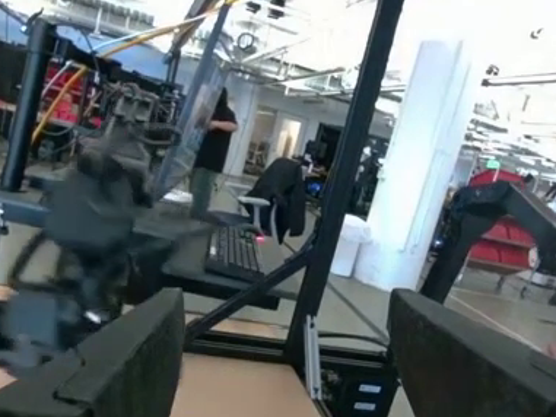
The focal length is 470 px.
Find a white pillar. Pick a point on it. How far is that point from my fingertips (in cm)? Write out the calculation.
Where the fingertips would meet: pixel (288, 309), depth ≈ 11.0 cm
White pillar: pixel (437, 110), depth ≈ 407.8 cm
Ahead = object depth − fingertip depth = 407.8 − 11.0 = 396.8 cm
Right of the fingertips ≈ 165.3 cm
Down from the fingertips ≈ -102.9 cm
Total distance = √(ahead² + right² + down²) = √(396.8² + 165.3² + (-102.9)²) = 442.0 cm
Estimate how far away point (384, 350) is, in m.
1.035
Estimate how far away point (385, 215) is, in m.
4.345
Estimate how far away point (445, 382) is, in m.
0.081
